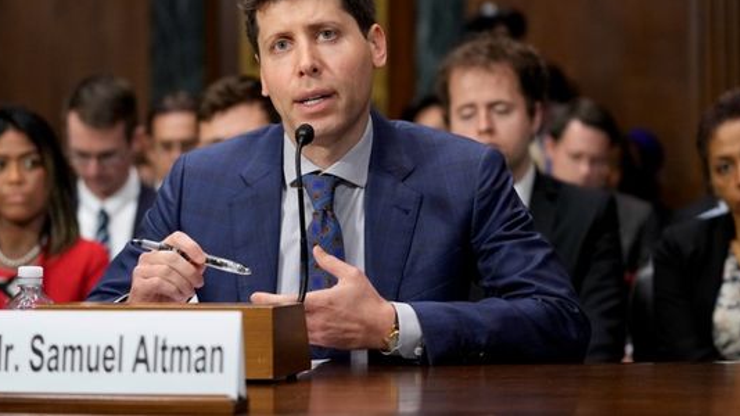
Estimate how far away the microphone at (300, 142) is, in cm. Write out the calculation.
Edge pixels: (304, 124), (304, 300)
Actual span parallel to the image plane: about 29.4 cm
Span in the image = 300 - 124 = 176 px
Focal length: about 2820 px
Depth = focal length * actual span / span in the image = 2820 * 29.4 / 176 = 471.1 cm
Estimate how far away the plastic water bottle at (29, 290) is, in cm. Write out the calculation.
Edge pixels: (8, 302), (52, 302)
Actual span parallel to the image plane: about 7.6 cm
Span in the image = 52 - 8 = 44 px
Depth = focal length * actual span / span in the image = 2820 * 7.6 / 44 = 487.1 cm
